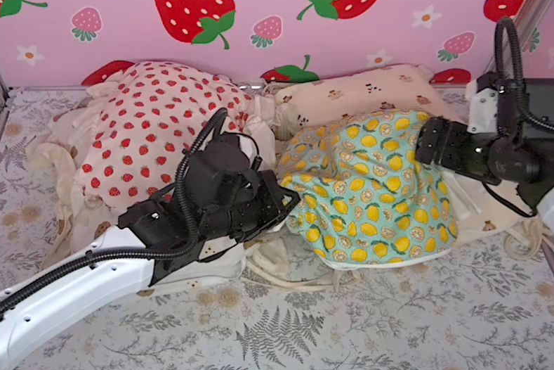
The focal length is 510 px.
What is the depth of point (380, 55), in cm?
123.4
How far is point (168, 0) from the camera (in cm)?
111.0
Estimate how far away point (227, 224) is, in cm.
63.6
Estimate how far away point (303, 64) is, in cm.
126.1
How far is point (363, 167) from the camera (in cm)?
76.2
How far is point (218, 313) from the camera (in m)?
0.90
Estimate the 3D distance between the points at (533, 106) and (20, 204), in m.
0.91
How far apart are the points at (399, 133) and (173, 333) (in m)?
0.50
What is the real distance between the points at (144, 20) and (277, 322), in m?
0.69
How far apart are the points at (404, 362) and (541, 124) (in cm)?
46.9
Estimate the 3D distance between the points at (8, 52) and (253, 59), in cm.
56.9
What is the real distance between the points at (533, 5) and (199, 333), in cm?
94.0
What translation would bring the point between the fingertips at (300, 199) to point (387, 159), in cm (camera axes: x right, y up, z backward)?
13.5, 5.8, -1.9
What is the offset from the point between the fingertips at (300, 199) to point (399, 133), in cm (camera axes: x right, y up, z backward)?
15.6, 9.7, -3.1
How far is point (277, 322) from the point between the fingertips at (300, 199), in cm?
26.7
